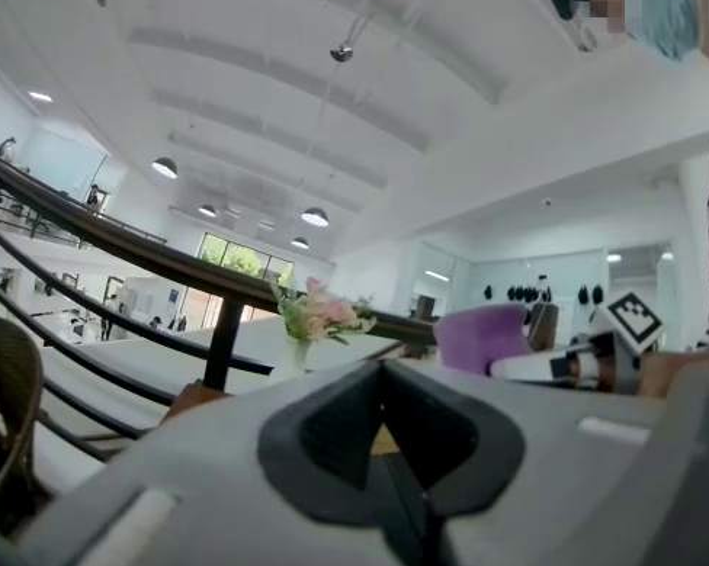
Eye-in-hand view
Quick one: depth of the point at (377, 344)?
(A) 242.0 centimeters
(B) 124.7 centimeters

A

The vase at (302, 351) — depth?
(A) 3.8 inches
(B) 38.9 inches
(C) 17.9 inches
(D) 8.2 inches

C

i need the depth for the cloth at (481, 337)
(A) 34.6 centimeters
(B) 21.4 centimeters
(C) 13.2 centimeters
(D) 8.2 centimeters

B

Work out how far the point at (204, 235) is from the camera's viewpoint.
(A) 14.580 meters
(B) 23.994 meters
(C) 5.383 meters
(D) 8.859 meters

C

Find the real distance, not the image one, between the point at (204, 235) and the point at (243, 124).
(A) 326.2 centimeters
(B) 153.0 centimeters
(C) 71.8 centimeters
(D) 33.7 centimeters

A

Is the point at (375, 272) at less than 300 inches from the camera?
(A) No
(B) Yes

B

